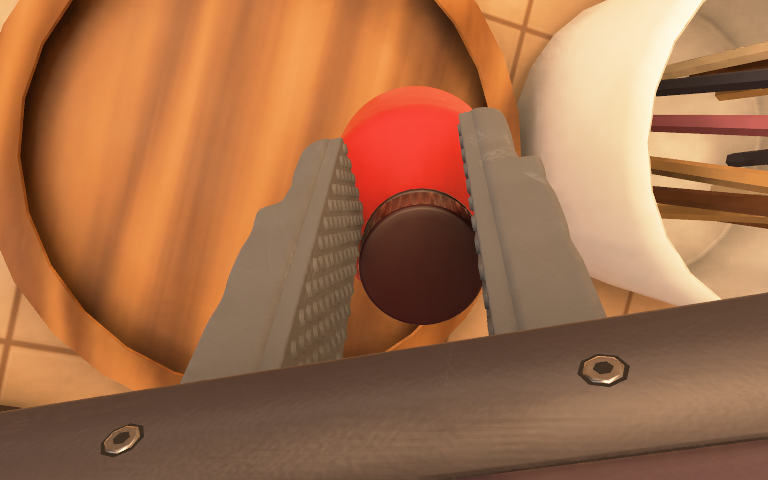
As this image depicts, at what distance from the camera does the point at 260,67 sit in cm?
40.8

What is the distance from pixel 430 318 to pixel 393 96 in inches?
4.18

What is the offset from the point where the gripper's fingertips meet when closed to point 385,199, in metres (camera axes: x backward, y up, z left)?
(-0.011, -0.008, 0.006)

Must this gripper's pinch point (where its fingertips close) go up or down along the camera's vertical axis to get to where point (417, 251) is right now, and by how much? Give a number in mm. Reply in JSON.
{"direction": "down", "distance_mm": 22}

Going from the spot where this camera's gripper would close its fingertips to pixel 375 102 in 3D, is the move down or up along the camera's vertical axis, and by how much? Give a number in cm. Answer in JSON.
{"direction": "up", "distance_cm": 3.2}

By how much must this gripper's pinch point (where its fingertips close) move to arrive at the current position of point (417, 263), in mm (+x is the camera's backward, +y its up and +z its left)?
(13, -25, -2)

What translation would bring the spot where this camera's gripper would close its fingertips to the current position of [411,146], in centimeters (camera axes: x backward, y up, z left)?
(-2.0, 0.8, -0.1)

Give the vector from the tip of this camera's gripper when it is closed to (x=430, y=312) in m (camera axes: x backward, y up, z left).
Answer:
(0.009, -0.038, -0.005)

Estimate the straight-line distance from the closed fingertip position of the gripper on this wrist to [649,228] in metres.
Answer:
0.198

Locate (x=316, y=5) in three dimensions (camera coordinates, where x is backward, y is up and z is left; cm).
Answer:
(-41.2, 13.8, 4.0)

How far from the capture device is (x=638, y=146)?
331 millimetres

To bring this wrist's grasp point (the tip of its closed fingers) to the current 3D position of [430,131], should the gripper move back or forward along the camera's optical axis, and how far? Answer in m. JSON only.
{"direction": "forward", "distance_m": 0.024}

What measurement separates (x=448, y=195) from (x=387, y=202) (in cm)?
1.6

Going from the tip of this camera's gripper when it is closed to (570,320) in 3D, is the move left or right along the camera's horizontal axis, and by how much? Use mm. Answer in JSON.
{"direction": "right", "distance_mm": 18}

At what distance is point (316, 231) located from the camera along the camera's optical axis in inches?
5.32

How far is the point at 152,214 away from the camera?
0.402m

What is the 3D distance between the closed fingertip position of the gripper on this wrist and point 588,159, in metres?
0.210

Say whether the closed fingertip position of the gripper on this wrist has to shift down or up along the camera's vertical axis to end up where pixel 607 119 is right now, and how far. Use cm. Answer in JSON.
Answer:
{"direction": "up", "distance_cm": 4.1}

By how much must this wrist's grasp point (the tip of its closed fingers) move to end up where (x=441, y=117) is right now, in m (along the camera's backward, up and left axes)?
(-0.029, 0.018, -0.011)

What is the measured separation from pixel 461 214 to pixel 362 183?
0.045m
